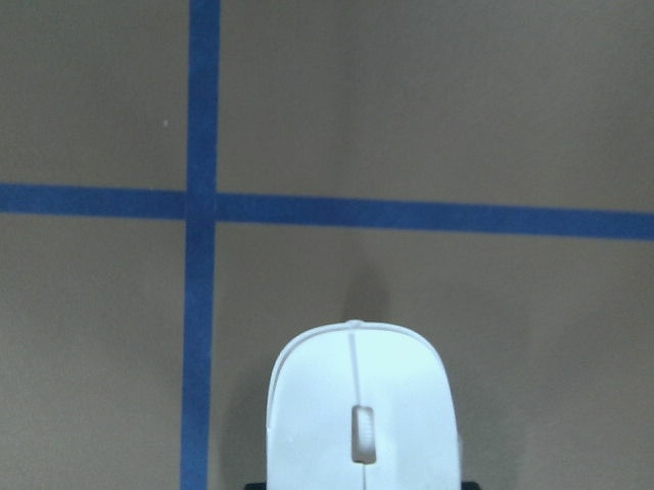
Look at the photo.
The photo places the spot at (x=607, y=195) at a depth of 183 mm.
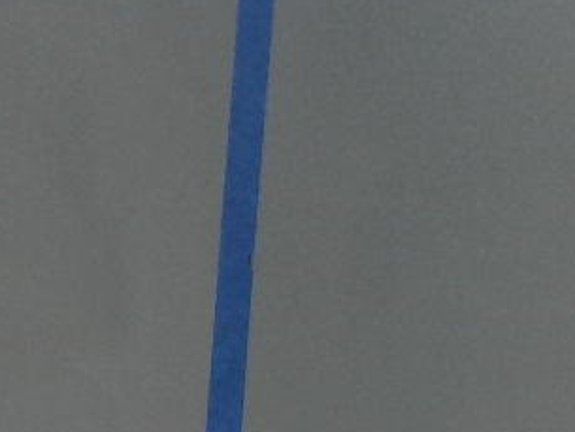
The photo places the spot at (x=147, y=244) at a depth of 238 mm.
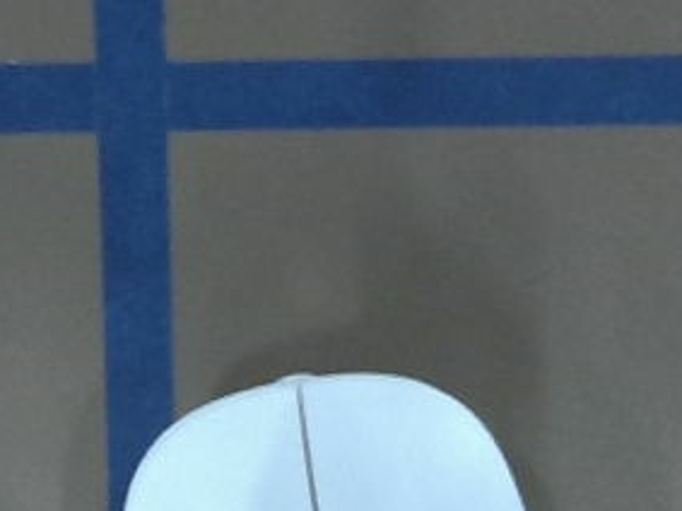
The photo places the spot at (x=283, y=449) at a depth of 146 mm.
